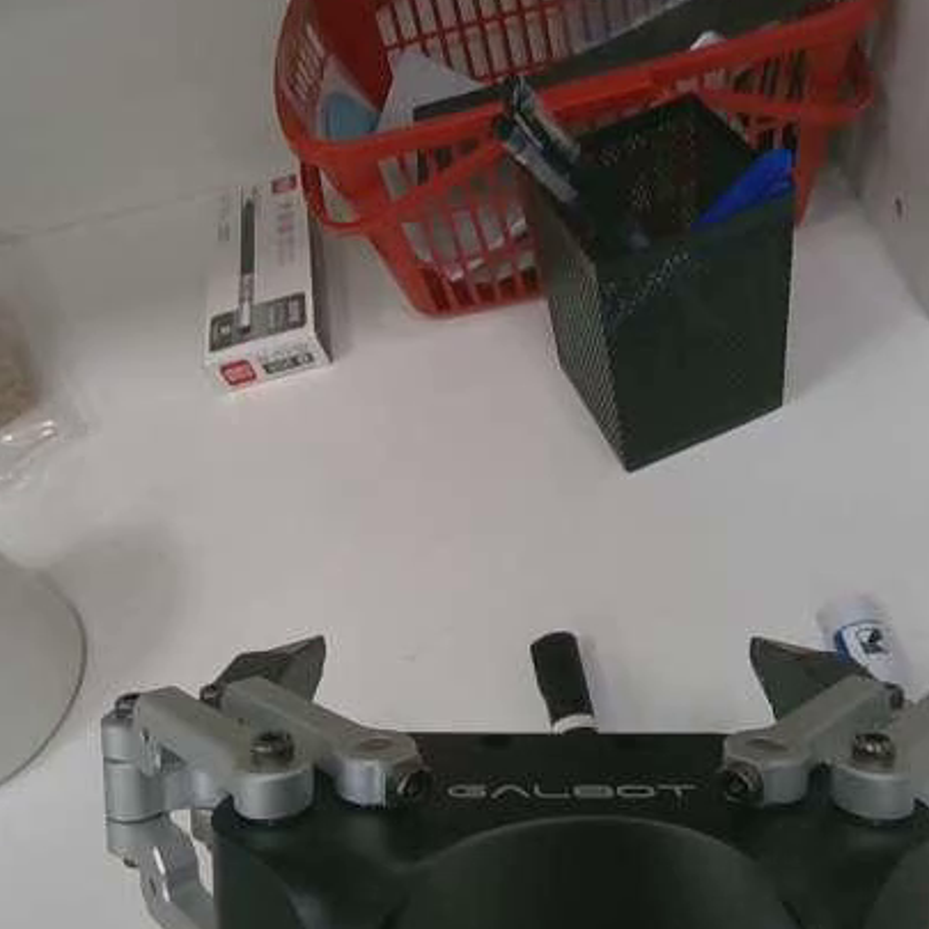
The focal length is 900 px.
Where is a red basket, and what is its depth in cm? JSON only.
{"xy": [576, 53], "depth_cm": 47.7}
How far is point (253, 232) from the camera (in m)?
0.486
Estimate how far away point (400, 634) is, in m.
0.342
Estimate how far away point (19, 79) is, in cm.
49.8
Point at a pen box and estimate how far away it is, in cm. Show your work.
Location: (260, 283)
Opposite edges: (210, 288), (320, 274)
Apparent size = √((320 − 210)² + (288 − 274)²) = 111 px
Physical size ≈ 5.9 cm
Distance from the camera = focal length × physical size ÷ apparent size = 900 × 5.9 ÷ 111 = 47.8 cm
